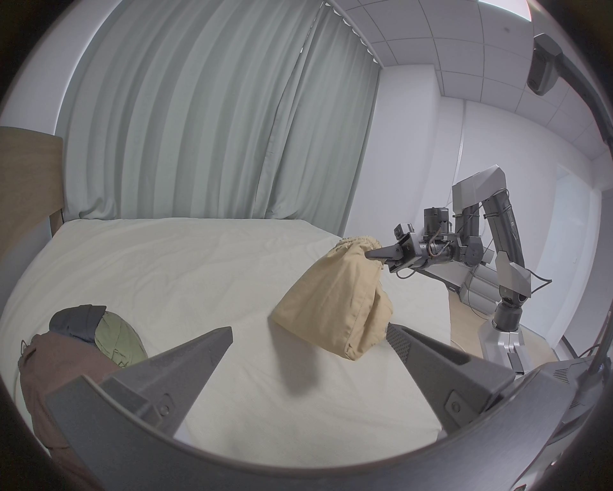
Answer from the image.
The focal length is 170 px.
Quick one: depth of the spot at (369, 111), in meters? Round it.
1.76 meters.

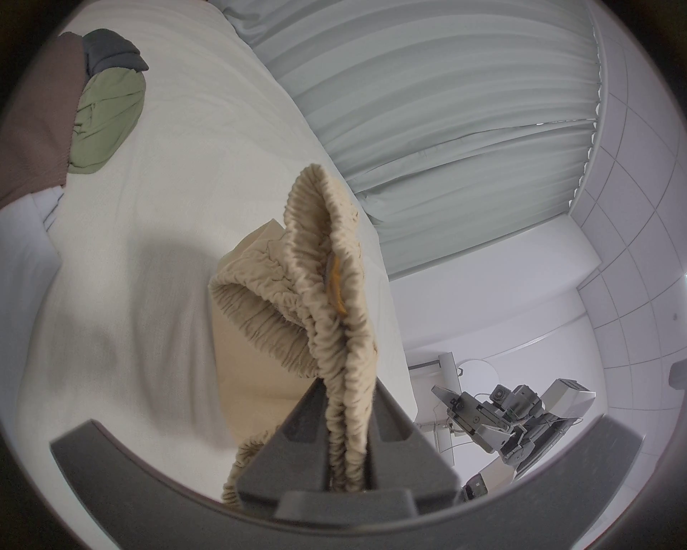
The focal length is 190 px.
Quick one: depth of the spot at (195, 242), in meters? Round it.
0.18 meters.

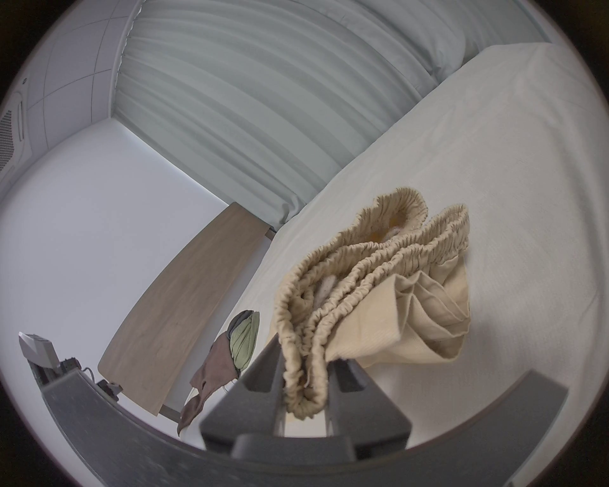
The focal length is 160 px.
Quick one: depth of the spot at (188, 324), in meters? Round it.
0.73 meters.

